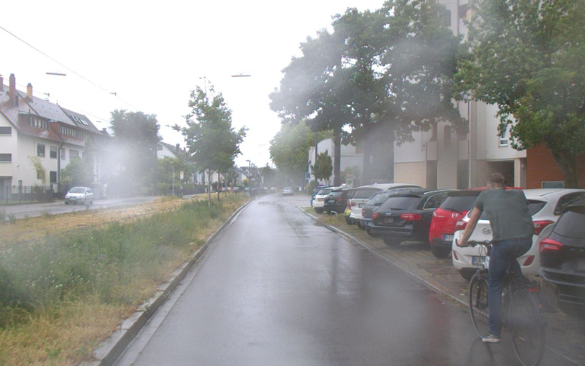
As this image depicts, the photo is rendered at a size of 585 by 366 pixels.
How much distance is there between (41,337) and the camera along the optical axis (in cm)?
563

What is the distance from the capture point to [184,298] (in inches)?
330

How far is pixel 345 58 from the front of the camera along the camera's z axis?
33.9m

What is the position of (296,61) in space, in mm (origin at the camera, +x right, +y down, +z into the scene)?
(166, -5627, 29757)

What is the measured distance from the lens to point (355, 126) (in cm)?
2906

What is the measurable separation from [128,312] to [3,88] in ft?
221

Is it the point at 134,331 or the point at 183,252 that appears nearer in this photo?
the point at 134,331

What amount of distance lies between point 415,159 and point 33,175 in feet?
132

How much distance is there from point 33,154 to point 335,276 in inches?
2359

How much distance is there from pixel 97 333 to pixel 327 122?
90.2ft

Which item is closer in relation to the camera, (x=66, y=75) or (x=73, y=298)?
(x=73, y=298)

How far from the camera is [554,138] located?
2387 centimetres

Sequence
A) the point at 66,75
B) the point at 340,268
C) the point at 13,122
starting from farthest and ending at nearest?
the point at 13,122 → the point at 66,75 → the point at 340,268

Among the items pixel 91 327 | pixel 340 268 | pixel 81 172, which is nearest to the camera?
pixel 91 327

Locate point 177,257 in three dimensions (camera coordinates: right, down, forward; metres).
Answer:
(-2.13, 1.32, 11.19)

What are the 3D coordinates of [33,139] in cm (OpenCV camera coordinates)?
(-2739, -435, 6378)

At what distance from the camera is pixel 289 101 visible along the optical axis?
1052 inches

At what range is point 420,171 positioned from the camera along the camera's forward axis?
157ft

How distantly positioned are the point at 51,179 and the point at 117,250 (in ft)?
210

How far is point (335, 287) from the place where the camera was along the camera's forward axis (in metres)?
9.84

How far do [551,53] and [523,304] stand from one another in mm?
19442

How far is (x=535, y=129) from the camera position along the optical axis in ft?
70.4

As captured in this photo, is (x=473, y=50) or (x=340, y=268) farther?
(x=473, y=50)
